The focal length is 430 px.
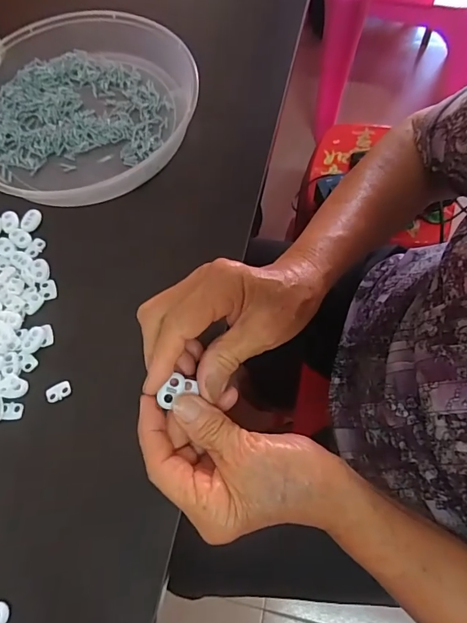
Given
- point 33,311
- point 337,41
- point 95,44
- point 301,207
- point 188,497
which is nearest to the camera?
point 188,497

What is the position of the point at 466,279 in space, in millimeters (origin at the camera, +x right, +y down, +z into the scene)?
(158, -21, 287)

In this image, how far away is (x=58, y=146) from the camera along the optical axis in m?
0.430

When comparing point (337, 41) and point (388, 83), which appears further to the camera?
point (388, 83)

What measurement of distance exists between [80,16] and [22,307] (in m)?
0.323

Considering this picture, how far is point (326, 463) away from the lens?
24.4 centimetres

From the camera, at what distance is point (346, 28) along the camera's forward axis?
1075mm

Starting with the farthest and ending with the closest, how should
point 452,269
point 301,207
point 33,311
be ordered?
point 301,207, point 33,311, point 452,269

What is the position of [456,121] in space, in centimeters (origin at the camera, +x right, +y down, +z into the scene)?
(16.2, -13.8, 30.8)

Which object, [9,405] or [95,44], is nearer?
[9,405]

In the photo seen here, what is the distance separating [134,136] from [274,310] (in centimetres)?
27.2

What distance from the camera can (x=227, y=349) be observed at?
0.863 ft

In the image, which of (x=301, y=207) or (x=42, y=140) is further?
(x=301, y=207)

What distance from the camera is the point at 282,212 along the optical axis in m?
1.306

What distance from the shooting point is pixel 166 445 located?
24.1cm

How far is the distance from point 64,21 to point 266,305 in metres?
0.415

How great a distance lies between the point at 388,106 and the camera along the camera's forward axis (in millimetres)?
1580

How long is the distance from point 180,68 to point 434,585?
0.485 metres

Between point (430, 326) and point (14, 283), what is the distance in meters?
0.340

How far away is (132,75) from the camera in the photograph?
0.464 metres

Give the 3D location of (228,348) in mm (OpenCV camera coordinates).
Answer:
(-3, 23, 262)

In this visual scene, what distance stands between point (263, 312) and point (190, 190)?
209 mm

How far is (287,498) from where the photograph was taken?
0.229 metres
